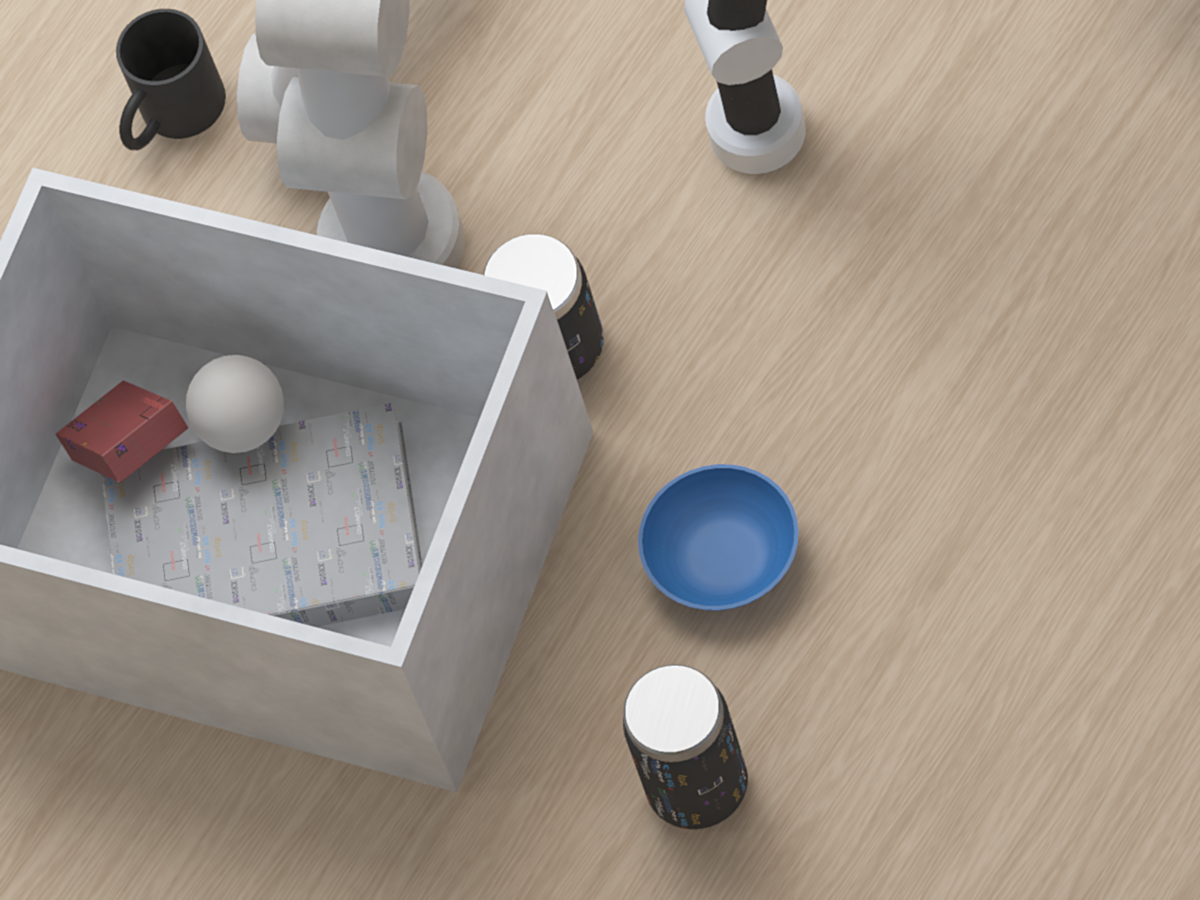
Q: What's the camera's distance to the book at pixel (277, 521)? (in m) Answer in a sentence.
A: The estimated depth of the book at pixel (277, 521) from the camera is 3.63 m.
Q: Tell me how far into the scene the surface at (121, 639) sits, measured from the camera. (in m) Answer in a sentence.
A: Looking through the camera, the surface at (121, 639) is about 3.50 m away.
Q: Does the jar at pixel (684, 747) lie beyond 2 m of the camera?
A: yes
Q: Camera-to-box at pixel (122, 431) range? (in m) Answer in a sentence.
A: As far as I can tell, the box at pixel (122, 431) is 3.64 m from the camera.
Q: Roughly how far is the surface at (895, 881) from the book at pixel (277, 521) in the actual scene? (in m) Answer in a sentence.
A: The book at pixel (277, 521) lies at a distance from the surface at (895, 881) of about 0.53 m.
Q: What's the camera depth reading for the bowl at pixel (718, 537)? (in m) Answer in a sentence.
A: In camera coordinates, the bowl at pixel (718, 537) has a depth of 3.61 m.
